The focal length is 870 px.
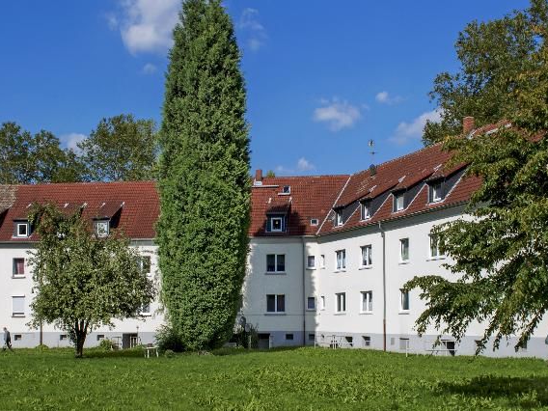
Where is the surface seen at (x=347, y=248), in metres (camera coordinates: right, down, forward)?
(3.77, 2.19, 44.25)

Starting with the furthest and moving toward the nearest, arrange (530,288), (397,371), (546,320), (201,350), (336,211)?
(336,211) > (201,350) > (546,320) > (397,371) > (530,288)

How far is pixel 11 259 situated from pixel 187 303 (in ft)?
59.2

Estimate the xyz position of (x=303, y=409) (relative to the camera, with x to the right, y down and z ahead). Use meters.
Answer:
(0.53, 3.69, 15.69)

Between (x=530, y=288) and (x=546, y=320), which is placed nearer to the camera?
(x=530, y=288)

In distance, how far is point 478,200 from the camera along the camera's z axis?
15.4 metres

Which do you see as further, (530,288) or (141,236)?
(141,236)

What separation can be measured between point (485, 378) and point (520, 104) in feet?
25.6

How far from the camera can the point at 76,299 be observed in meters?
34.2

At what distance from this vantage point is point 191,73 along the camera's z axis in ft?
119

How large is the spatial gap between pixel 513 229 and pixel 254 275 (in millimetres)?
34290

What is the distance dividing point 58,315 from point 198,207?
23.2ft

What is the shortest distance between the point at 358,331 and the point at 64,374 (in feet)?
71.2

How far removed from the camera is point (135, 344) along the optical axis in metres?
48.7

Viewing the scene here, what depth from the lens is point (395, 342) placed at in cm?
3899

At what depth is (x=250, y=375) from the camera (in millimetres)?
22516

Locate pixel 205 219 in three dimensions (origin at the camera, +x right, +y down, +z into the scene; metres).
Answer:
(-2.84, 0.58, 36.19)

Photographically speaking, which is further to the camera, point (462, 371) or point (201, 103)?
point (201, 103)

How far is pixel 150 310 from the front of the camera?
4904cm

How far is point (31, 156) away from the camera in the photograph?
70.5m

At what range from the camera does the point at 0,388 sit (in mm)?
19554

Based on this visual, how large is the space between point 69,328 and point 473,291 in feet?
79.5

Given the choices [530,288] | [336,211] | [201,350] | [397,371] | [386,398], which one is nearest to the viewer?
[530,288]
